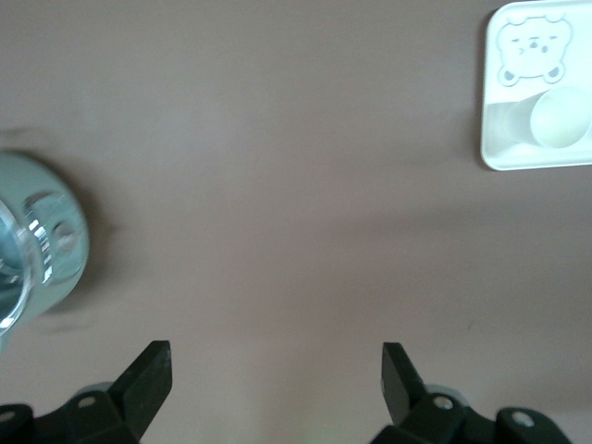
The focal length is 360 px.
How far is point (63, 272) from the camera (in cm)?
47.7
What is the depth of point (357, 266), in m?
0.57
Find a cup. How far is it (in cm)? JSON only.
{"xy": [551, 119], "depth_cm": 46.2}
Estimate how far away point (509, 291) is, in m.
0.58
